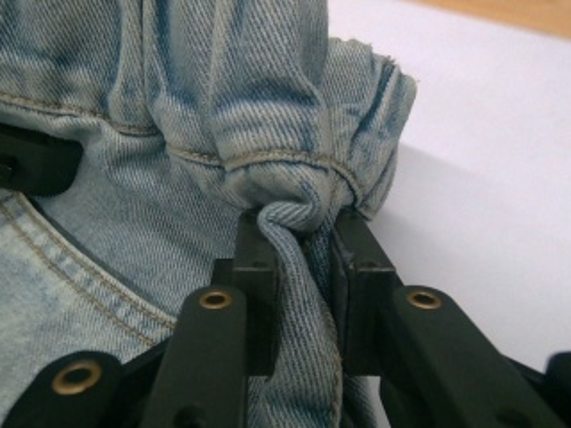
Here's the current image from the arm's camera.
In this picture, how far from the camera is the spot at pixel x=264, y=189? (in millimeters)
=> 93mm
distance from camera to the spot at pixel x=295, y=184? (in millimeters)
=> 88mm
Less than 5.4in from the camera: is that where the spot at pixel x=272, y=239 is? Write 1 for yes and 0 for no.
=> 1
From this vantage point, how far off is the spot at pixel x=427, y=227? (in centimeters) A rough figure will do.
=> 15cm
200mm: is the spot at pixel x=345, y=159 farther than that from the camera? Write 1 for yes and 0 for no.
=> 0
